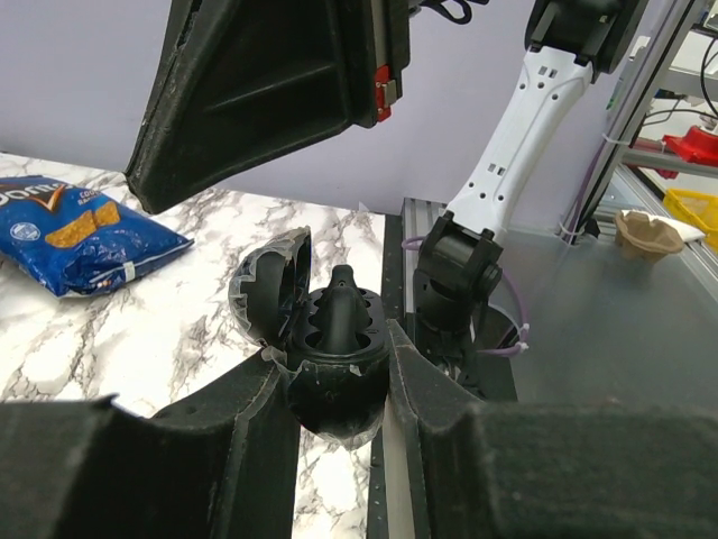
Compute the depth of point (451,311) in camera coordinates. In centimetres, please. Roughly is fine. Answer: 52cm
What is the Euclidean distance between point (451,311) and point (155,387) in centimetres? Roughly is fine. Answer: 33cm
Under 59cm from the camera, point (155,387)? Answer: yes
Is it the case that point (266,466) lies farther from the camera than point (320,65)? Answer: no
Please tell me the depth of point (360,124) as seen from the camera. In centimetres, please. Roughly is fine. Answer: 17cm
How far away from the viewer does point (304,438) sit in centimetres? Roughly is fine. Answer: 42cm
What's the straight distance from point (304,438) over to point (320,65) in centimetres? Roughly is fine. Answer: 35cm
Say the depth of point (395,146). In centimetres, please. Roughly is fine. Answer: 73cm
